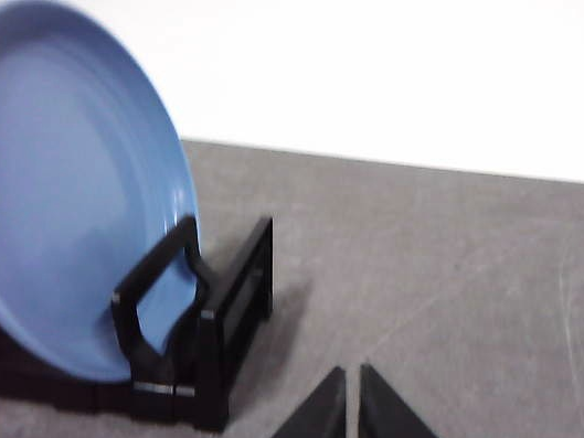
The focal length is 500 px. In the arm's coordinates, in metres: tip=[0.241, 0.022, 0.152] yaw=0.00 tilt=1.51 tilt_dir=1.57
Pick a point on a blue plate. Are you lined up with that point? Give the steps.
Blue plate: at (91, 182)
Going straight down, the gripper lands: below the picture
Gap right in the picture ≈ -0.155 m
Gap up in the picture ≈ 0.192 m
Picture right, in the arm's axes = (cos(yaw), sin(yaw)) = (cos(0.00), sin(0.00)) = (1.000, 0.000)
Picture up, in the arm's axes = (-sin(yaw), cos(yaw)) = (0.000, 1.000)
Move = gap right × picture right + gap up × picture up = -0.155 × (1.000, 0.000) + 0.192 × (0.000, 1.000) = (-0.155, 0.192) m
New position = tip + move = (0.241, 0.022) + (-0.155, 0.192) = (0.086, 0.214) m
Distance to move = √((-0.155)² + 0.192²) = 0.247 m
Lined up (within 0.02 m)? 0.247 ≥ 0.02, so no
